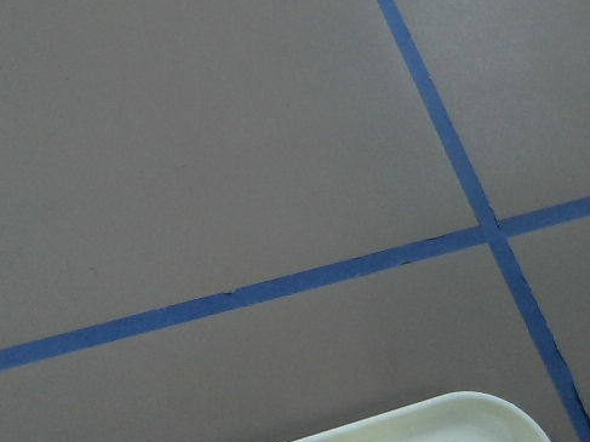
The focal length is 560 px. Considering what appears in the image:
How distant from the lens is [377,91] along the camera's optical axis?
0.320m

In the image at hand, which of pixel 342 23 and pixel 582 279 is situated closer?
pixel 582 279

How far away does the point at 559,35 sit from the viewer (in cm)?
33.7

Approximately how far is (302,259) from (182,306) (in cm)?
6.1

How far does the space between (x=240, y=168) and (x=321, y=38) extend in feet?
0.331

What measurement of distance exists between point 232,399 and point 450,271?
118mm

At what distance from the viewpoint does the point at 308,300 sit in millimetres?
265

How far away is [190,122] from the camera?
31.2cm

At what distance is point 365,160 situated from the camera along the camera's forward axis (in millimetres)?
300

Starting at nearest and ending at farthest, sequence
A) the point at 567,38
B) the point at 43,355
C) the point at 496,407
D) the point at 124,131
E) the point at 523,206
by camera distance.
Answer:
the point at 496,407, the point at 43,355, the point at 523,206, the point at 124,131, the point at 567,38

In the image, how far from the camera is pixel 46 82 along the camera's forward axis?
32.6cm

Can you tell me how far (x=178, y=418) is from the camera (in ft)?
0.794

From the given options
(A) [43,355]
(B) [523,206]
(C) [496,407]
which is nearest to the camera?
(C) [496,407]

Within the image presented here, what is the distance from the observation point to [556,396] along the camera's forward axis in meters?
0.243

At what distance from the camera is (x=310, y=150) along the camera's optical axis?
0.303m

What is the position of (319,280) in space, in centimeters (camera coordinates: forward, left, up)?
(27.0, -1.2, -2.9)

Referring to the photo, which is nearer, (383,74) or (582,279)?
(582,279)

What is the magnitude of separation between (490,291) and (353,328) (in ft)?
0.224

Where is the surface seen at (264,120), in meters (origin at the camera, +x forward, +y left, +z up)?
(0.312, 0.017, 0.055)

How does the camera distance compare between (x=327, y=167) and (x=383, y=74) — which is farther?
(x=383, y=74)

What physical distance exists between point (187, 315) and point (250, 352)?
0.035m

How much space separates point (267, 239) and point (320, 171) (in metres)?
0.048

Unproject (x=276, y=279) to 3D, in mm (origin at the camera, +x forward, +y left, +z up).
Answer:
(270, 9, -28)
